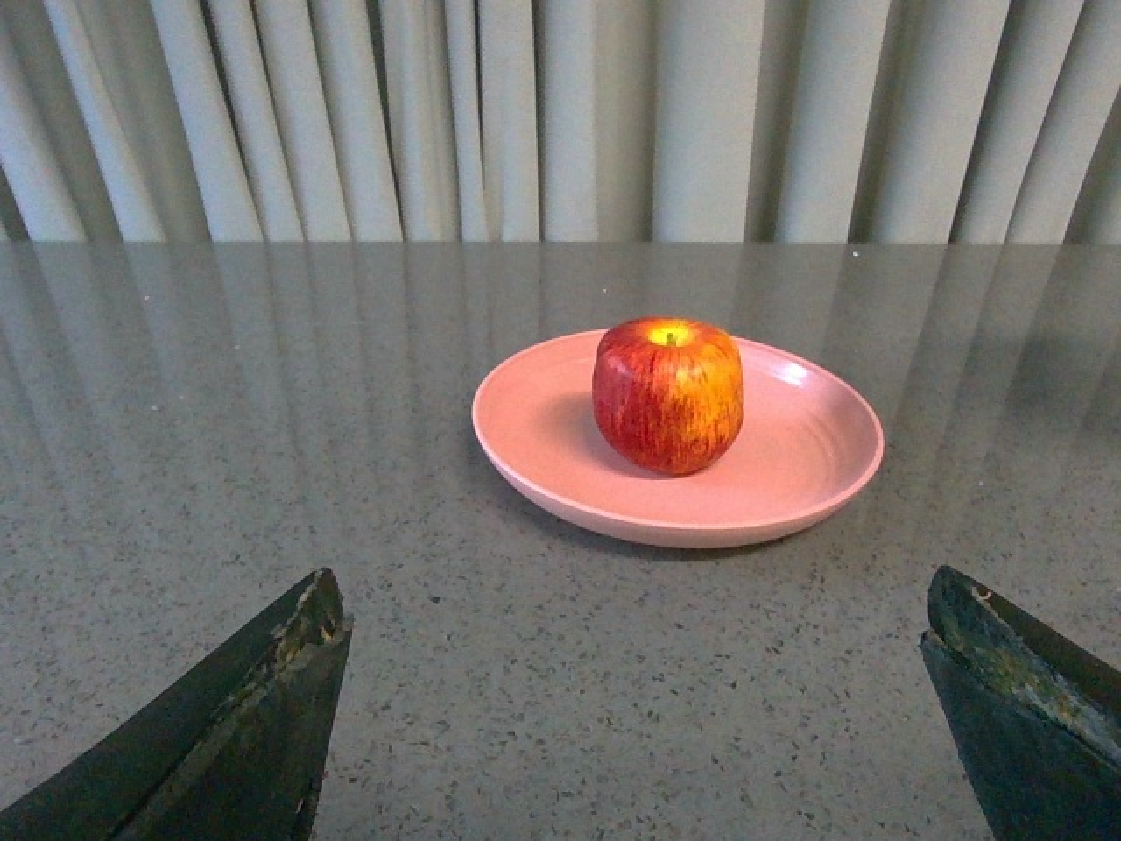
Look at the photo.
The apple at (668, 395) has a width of 6.8 centimetres.
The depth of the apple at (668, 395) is 29.8 centimetres.
